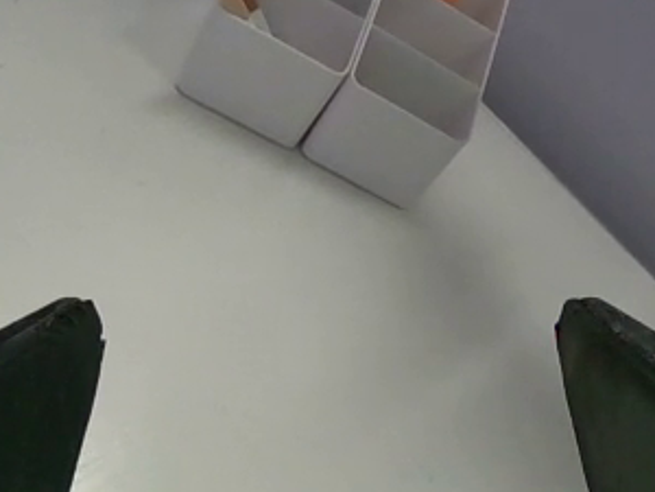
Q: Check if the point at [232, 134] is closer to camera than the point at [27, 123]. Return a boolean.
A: False
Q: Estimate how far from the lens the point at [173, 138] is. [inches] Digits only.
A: 20.8
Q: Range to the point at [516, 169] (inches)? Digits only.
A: 29.6
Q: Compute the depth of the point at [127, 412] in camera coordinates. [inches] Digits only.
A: 15.0
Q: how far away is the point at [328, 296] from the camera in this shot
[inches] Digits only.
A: 19.9
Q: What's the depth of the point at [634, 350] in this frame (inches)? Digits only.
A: 4.4
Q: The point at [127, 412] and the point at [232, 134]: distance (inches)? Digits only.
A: 9.3
